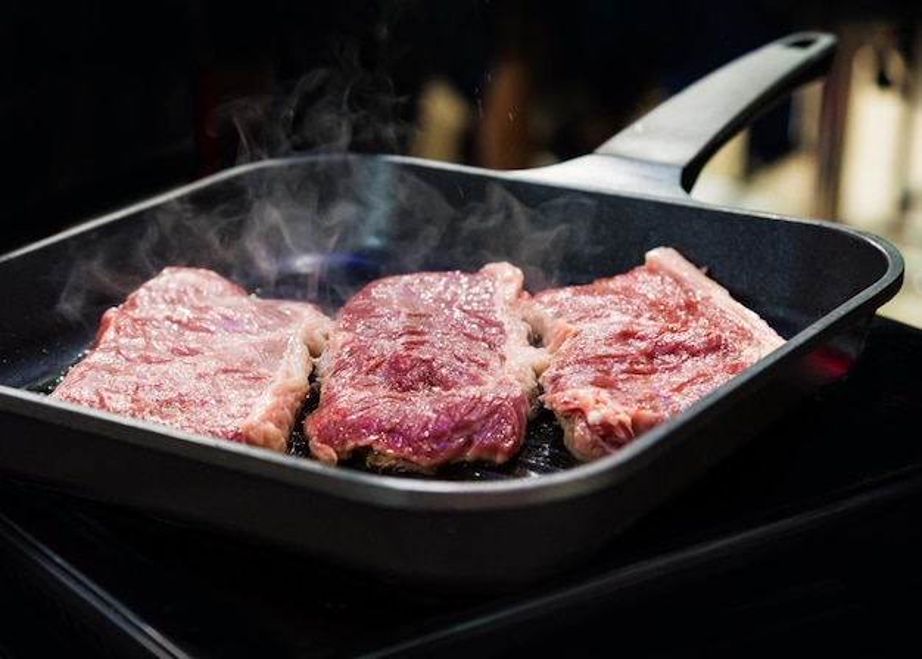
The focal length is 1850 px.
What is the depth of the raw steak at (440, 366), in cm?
59.9
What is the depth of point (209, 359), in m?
0.611
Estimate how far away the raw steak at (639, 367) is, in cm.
60.8
